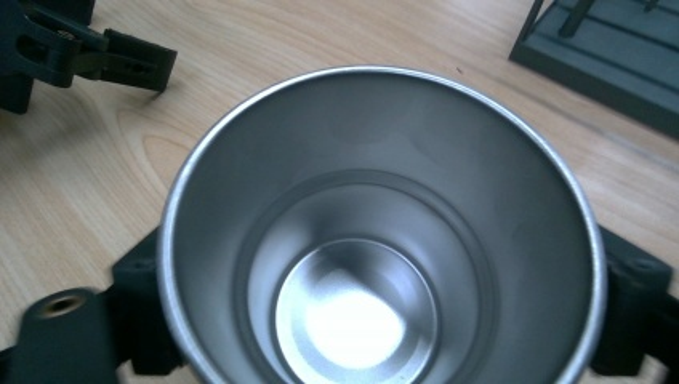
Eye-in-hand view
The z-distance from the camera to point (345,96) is 8 cm.
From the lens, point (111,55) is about 16 cm away.
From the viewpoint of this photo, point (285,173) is 8 cm away.
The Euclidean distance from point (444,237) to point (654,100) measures 17 cm.
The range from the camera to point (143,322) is 6 cm.
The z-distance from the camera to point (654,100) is 18 cm.
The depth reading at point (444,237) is 9 cm.
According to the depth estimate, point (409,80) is 7 cm from the camera.
